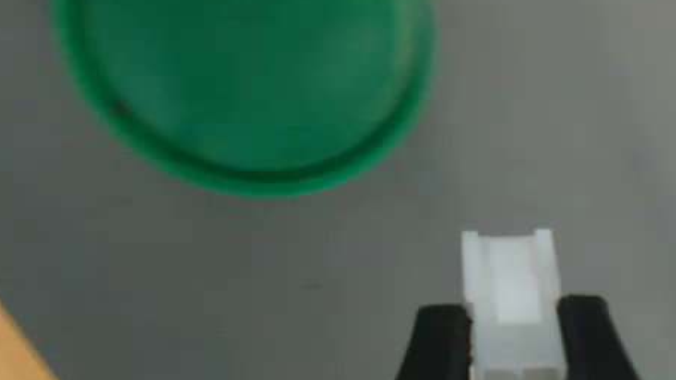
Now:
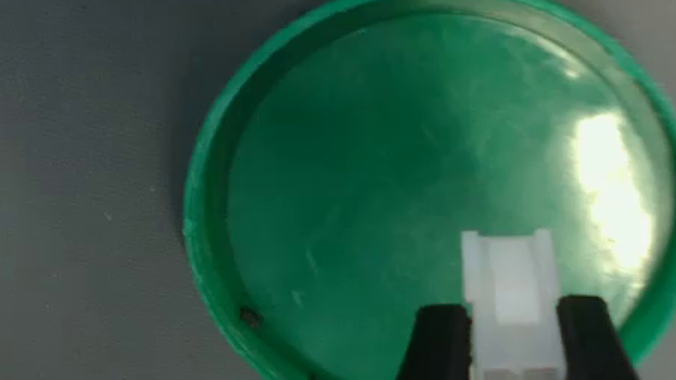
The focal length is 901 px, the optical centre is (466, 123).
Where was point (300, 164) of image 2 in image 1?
out of view
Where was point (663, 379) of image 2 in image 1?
[440, 151]
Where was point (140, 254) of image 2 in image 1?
[38, 64]
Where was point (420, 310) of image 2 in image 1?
on the gripper
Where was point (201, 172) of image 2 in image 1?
out of view
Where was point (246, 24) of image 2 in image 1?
out of view
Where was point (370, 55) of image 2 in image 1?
out of view
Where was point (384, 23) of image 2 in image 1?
out of view
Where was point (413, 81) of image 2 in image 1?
out of view
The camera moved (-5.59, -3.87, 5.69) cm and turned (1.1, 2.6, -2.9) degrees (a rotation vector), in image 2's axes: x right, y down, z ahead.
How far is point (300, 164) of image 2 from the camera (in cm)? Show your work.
Match in image 1: out of view, so can't triangulate
Depth by eye ~ 15.3 cm
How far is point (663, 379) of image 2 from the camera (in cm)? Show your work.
Match in image 1: (440, 151)
Lens distortion: small
Corrected for the turn = (440, 151) rotated by (-1.1, -2.6, 2.9) degrees = (397, 166)
Parallax in x = 397 - 663 = -266 px
Pixels from centre = 397 - 466 = -69 px
Depth = (focal length * move right - pixels from centre * move ahead) / parallax = (901 * (-5.59) - (-69) * 5.69) / (-266) = (-5036.59 - (-392.61)) / (-266) = -4643.98 / (-266) = 17.5 cm
